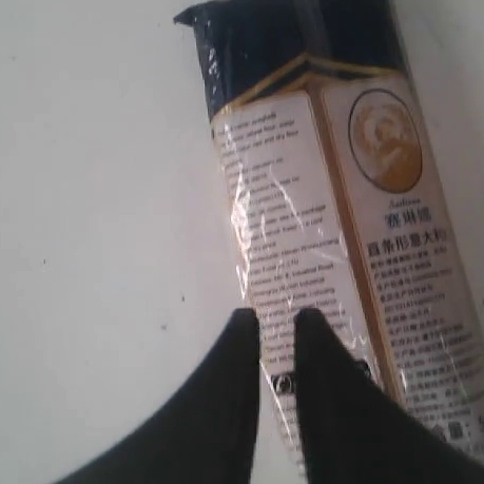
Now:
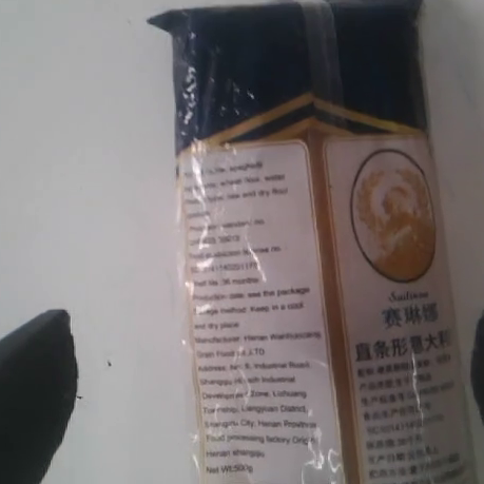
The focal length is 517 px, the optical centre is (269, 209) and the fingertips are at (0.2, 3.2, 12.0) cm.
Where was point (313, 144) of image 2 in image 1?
[313, 93]
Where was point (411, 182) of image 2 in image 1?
[396, 113]
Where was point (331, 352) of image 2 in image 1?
[348, 253]
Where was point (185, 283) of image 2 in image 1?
[231, 220]
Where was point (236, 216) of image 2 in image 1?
[262, 159]
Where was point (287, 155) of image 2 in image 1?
[294, 104]
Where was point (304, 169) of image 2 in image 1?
[308, 113]
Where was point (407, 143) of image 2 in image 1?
[389, 82]
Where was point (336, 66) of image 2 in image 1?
[323, 29]
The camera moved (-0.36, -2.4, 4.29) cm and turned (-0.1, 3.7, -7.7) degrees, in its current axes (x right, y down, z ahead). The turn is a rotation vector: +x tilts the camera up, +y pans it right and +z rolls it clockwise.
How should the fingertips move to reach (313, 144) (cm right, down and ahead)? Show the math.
Match in image 1: (313, 93)
Lens distortion: small
With the camera's turn undone = (313, 93) rotated by (0.1, -3.7, 7.7) degrees = (295, 97)
Parallax in y = 97 - 144 = -47 px
Pixels from centre = 97 - 209 = -112 px
Depth = (focal length * move down - pixels from centre * move ahead) / parallax = (517 * (-2.4) - (-112) * 4.29) / (-47) = (-1240.8 - (-480.48)) / (-47) = -760.32 / (-47) = 16.2 cm
Right of the camera = (x - centre x) * depth / focal length = (313 - 269) * 16.2 / 517 = 1.4 cm
Down from the camera = (y - centre y) * depth / focal length = (144 - 209) * 16.2 / 517 = -2.0 cm
Offset = (right, down, depth) - fingertips = (1.4, -2.0, 16.2) - (0.2, 3.2, 12.0) = (1.2, -5.2, 4.2) cm
Between the fingers? no
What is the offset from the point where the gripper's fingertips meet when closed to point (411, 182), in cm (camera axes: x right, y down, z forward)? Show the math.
Match in image 1: (396, 113)
Lens distortion: small
With the camera's turn undone = (396, 113) rotated by (0.1, -3.7, 7.7) degrees = (373, 129)
Parallax in y = 129 - 182 = -53 px
Pixels from centre = 129 - 209 = -80 px
Depth = (focal length * move down - pixels from centre * move ahead) / parallax = (517 * (-2.4) - (-80) * 4.29) / (-53) = (-1240.8 - (-343.2)) / (-53) = -897.6 / (-53) = 16.9 cm
Right of the camera = (x - centre x) * depth / focal length = (411 - 269) * 16.9 / 517 = 4.6 cm
Down from the camera = (y - centre y) * depth / focal length = (182 - 209) * 16.9 / 517 = -0.9 cm
Offset = (right, down, depth) - fingertips = (4.6, -0.9, 16.9) - (0.2, 3.2, 12.0) = (4.4, -4.1, 4.9) cm
Between the fingers? no
